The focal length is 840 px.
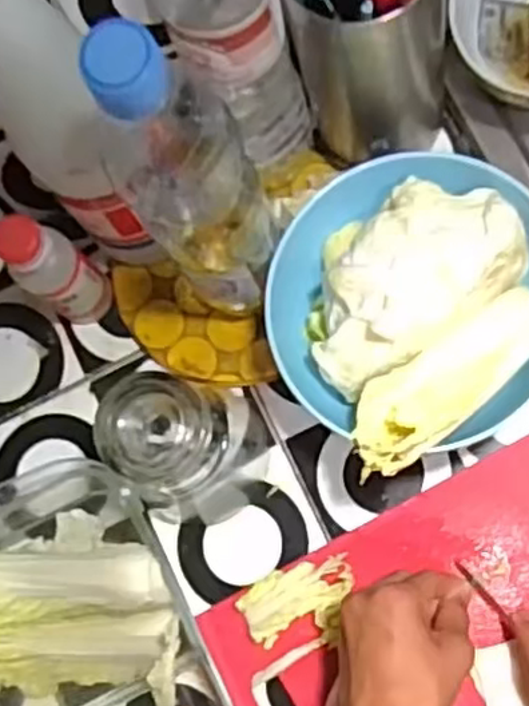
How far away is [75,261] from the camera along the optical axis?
536mm

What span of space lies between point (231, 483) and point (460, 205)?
218 millimetres

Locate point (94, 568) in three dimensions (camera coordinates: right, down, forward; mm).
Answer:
(-102, 130, 505)

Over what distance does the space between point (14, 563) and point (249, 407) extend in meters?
0.176

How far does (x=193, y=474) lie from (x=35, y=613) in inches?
5.47

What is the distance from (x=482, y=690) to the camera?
0.473 meters

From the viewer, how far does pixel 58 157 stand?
0.469m

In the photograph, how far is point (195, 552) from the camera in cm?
54.7

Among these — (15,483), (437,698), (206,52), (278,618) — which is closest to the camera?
(437,698)

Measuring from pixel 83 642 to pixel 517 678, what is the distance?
0.270 metres

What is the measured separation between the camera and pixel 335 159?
58.4 centimetres

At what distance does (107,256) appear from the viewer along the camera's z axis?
1.978ft

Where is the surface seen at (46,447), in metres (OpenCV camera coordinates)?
(-0.148, 0.066, 0.586)

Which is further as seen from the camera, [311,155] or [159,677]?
[311,155]

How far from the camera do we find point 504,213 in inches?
18.63

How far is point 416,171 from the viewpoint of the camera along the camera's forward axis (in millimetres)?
517

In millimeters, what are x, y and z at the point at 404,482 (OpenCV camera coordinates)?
(90, 83, 531)

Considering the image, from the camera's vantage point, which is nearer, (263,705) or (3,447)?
(263,705)

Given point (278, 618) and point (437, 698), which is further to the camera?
point (278, 618)

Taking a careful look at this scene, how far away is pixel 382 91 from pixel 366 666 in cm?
32.8

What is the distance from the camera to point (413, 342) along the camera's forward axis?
1.587ft

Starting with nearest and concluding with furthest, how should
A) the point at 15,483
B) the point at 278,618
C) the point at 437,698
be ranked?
1. the point at 437,698
2. the point at 278,618
3. the point at 15,483

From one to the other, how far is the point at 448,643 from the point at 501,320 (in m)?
0.185
